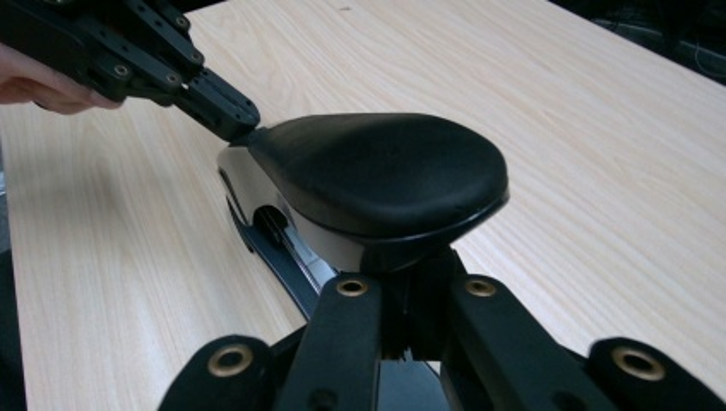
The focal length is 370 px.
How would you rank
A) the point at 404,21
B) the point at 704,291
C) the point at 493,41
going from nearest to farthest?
the point at 704,291, the point at 493,41, the point at 404,21

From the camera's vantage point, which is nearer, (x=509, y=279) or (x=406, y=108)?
(x=509, y=279)

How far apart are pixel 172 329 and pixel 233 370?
207 mm

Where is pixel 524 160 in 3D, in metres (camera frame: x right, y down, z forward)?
(0.135, -0.037, 0.308)

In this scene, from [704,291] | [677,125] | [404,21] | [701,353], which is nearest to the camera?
[701,353]

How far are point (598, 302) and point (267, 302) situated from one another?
8.32 inches

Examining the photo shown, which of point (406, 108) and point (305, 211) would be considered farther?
point (406, 108)

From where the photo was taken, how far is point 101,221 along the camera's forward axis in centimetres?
28.0

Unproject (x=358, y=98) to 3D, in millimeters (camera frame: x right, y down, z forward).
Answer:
(-4, -103, 359)

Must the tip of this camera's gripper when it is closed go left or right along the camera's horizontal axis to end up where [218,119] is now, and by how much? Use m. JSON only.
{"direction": "left", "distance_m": 0.090}

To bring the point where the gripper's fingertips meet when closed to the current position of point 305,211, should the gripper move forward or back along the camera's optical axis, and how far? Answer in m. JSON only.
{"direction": "back", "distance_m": 0.022}

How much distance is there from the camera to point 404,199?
0.077 m

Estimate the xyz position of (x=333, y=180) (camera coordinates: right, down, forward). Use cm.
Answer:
(-0.7, -0.6, 8.5)

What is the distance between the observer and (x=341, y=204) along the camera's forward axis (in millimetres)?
81

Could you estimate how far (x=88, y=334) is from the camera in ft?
0.754

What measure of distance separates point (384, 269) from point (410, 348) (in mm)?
19

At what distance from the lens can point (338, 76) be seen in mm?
381

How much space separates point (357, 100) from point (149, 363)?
0.880ft

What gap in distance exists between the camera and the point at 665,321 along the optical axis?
228 mm

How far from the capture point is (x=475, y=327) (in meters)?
0.062

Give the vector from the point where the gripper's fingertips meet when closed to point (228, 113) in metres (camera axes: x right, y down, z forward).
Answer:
(-0.083, -0.057, 0.094)

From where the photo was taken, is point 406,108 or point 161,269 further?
point 406,108

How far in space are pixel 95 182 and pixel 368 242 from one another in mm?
317

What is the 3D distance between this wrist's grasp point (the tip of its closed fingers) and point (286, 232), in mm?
151

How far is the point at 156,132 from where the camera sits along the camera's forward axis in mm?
337

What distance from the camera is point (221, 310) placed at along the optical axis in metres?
0.237

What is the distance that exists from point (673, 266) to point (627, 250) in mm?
29
